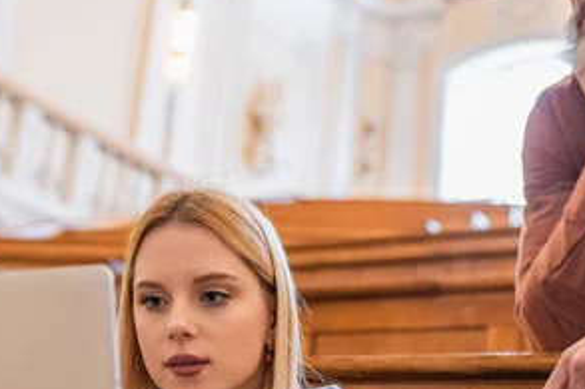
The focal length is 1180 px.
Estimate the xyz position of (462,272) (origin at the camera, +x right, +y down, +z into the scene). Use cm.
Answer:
(29, 13, 205)

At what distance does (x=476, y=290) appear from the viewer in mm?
1818

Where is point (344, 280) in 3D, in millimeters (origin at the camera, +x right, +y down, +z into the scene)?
(93, 156, 2151)

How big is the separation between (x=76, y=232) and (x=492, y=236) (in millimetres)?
1594

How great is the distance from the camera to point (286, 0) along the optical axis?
727 centimetres

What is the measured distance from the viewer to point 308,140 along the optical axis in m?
7.45

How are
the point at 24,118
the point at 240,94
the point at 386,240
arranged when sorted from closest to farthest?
the point at 386,240 → the point at 24,118 → the point at 240,94

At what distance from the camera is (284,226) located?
3.21 metres

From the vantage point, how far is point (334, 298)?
6.28 ft

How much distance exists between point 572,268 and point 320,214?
231cm

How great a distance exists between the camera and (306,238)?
2.86 m

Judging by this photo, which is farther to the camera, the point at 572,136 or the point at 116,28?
the point at 116,28

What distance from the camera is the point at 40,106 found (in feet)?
15.3

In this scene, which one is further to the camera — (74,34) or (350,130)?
(350,130)

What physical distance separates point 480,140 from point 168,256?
6304 millimetres

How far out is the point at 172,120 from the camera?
20.3 feet

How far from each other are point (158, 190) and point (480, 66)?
8.68 feet

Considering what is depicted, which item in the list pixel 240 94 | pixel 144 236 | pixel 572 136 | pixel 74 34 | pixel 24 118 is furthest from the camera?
pixel 240 94

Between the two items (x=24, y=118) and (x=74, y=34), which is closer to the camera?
(x=24, y=118)

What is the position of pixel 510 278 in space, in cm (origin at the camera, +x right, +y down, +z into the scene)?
(33, 13, 180)

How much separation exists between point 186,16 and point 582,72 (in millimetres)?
5186

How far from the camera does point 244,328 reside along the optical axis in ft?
3.29

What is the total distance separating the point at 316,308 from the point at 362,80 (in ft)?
19.4
